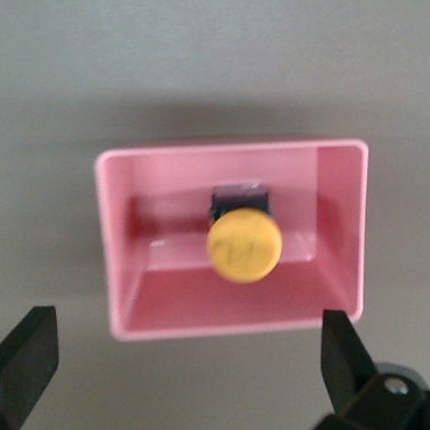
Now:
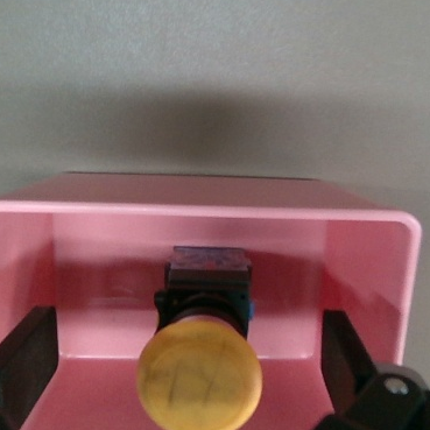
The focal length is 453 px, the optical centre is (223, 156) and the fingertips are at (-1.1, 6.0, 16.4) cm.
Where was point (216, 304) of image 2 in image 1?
[249, 205]
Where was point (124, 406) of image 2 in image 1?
[190, 291]
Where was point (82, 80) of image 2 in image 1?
[147, 79]
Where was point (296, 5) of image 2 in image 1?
[285, 17]
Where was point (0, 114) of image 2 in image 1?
[95, 106]
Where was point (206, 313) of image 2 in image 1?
[244, 210]
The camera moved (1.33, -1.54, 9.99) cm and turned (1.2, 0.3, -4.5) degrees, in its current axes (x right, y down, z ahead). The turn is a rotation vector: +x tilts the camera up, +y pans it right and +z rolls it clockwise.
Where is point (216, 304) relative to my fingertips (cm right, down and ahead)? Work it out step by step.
Same point in image 1: (249, 205)
Lens distortion: small
Corrected for the turn = (249, 205) rotated by (-1.2, -0.3, 4.5) degrees = (242, 216)
Parallax in y = 216 - 304 = -88 px
Pixels from centre = 216 - 156 = 60 px
Depth = (focal length * move down - pixels from centre * move ahead) / parallax = (453 * (-1.54) - 60 * 9.99) / (-88) = (-697.62 - 599.4) / (-88) = -1297.02 / (-88) = 14.7 cm
Right of the camera = (x - centre x) * depth / focal length = (216 - 223) * 14.7 / 453 = -0.2 cm
Down from the camera = (y - centre y) * depth / focal length = (304 - 156) * 14.7 / 453 = 4.8 cm
From the fingertips = (right, down, depth) - fingertips = (-0.2, 4.8, 14.7) - (-1.1, 6.0, 16.4) = (0.9, -1.2, -1.7) cm
Between the fingers? maybe
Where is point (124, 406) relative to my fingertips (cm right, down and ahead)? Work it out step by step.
Same point in image 1: (190, 291)
Lens distortion: small
Corrected for the turn = (190, 291) rotated by (-1.2, -0.3, 4.5) degrees = (176, 298)
Parallax in y = 298 - 406 = -108 px
Pixels from centre = 298 - 156 = 142 px
Depth = (focal length * move down - pixels from centre * move ahead) / parallax = (453 * (-1.54) - 142 * 9.99) / (-108) = (-697.62 - 1418.58) / (-108) = -2116.2 / (-108) = 19.6 cm
Right of the camera = (x - centre x) * depth / focal length = (124 - 223) * 19.6 / 453 = -4.3 cm
Down from the camera = (y - centre y) * depth / focal length = (406 - 156) * 19.6 / 453 = 10.8 cm
From the fingertips = (right, down, depth) - fingertips = (-4.3, 10.8, 19.6) - (-1.1, 6.0, 16.4) = (-3.2, 4.8, 3.2) cm
Between the fingers? no
